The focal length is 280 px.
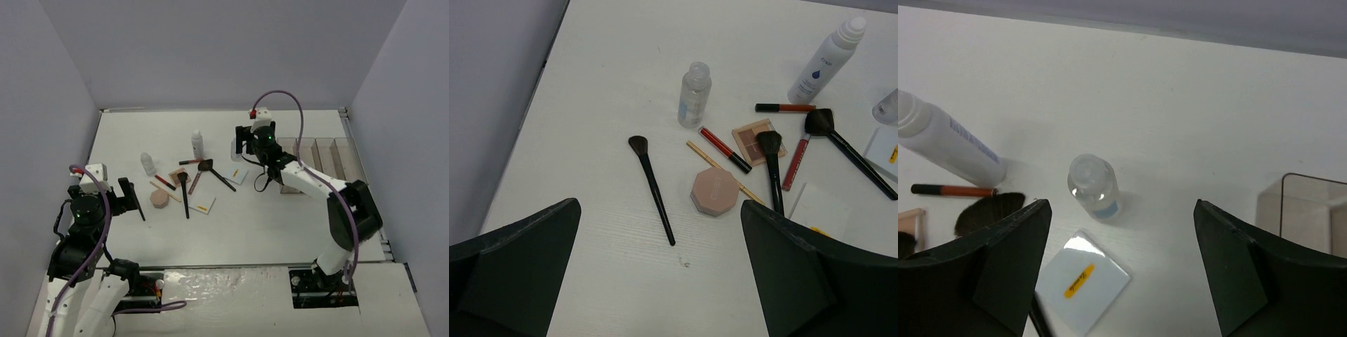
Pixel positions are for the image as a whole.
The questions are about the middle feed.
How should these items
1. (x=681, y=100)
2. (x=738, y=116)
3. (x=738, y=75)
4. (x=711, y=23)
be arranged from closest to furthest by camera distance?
(x=681, y=100) < (x=738, y=116) < (x=738, y=75) < (x=711, y=23)

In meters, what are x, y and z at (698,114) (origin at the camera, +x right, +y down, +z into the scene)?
(0.042, -0.088, 0.411)

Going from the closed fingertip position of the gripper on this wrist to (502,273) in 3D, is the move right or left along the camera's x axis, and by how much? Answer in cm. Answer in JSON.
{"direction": "left", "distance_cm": 4.5}

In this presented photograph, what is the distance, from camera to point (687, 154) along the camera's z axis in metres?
0.43

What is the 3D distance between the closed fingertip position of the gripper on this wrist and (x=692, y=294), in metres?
0.26

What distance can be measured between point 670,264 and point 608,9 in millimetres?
488

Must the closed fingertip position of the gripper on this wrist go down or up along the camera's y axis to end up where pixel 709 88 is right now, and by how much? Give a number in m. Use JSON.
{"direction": "up", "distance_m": 0.131}

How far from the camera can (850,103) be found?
477mm

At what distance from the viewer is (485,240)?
0.09m

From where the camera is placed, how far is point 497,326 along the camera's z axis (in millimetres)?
80

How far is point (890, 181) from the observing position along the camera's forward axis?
1.402 ft

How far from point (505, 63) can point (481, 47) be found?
0.169 feet

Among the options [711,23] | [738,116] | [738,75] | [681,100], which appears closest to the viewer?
[681,100]

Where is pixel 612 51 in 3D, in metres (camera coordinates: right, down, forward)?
(-0.105, -0.223, 0.497)

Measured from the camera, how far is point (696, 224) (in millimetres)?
391

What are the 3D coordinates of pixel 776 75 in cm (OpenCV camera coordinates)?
(19.2, -17.7, 49.2)

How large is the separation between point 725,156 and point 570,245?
0.33 meters

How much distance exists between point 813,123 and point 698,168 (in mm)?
202

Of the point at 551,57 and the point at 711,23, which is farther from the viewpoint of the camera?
the point at 711,23

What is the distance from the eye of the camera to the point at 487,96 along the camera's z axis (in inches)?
15.60

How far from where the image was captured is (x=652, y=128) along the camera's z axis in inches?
17.45

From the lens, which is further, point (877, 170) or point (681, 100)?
point (877, 170)

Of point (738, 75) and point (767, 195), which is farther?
point (738, 75)

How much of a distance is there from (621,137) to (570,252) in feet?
1.04

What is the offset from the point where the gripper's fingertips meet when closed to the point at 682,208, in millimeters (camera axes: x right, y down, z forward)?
(22, 35, 249)

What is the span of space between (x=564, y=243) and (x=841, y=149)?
0.46m

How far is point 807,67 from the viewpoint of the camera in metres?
0.41
